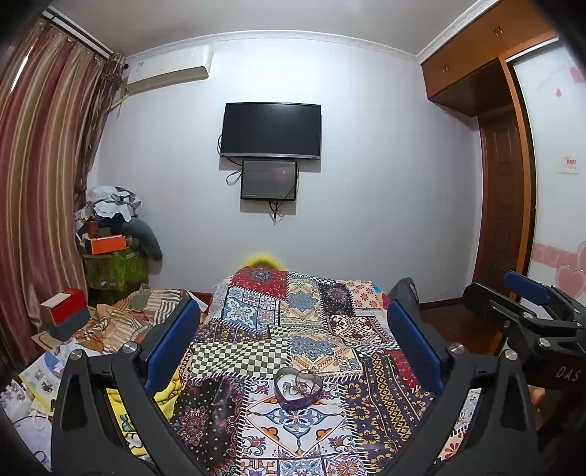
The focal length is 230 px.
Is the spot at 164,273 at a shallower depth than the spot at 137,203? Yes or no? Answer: No
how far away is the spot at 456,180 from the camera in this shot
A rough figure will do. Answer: 1.7 m
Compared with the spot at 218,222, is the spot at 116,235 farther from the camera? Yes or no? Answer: No
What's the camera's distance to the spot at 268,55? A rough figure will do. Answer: 1.5 m
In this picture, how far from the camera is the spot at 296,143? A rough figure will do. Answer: 1.5 m
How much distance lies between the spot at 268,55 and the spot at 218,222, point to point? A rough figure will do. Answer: 1.5 m
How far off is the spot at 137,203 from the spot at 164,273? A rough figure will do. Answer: 0.6 m
